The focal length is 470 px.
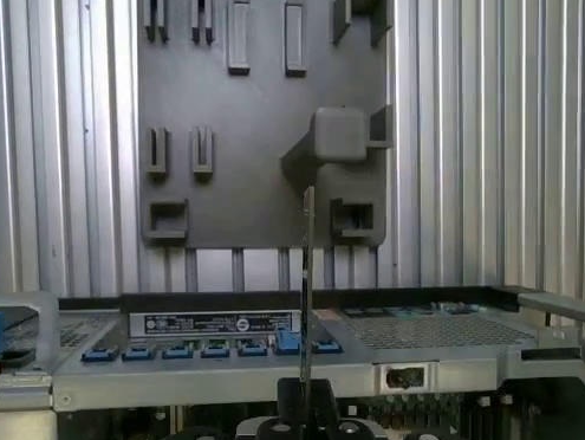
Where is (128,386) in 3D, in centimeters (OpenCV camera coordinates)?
(-7.8, 7.9, 21.3)

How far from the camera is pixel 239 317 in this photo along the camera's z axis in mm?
374

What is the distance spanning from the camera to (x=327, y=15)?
40.0cm

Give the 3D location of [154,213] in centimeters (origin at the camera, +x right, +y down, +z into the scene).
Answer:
(-10.6, -0.5, 35.1)

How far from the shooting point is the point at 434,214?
420mm

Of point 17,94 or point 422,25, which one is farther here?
point 422,25

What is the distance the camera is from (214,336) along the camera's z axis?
1.208ft

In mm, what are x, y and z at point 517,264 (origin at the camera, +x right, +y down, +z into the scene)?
(205, 41, 431)

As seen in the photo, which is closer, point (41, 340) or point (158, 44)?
point (41, 340)

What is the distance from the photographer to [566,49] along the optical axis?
446 millimetres

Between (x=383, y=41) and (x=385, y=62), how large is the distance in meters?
0.017

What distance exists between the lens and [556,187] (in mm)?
439

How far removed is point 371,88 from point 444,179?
0.103 metres

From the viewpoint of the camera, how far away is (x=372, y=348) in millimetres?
264

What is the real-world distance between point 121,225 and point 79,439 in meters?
0.179

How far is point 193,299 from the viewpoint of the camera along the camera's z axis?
1.213ft

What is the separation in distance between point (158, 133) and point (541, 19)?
0.358 meters

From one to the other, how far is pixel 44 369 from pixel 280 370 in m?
0.116

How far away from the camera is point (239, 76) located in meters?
0.386

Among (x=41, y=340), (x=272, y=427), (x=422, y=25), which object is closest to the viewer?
(x=272, y=427)

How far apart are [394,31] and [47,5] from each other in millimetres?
288

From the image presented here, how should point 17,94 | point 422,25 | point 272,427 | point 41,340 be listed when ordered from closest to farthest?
point 272,427 < point 41,340 < point 17,94 < point 422,25

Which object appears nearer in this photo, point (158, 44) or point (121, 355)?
point (121, 355)
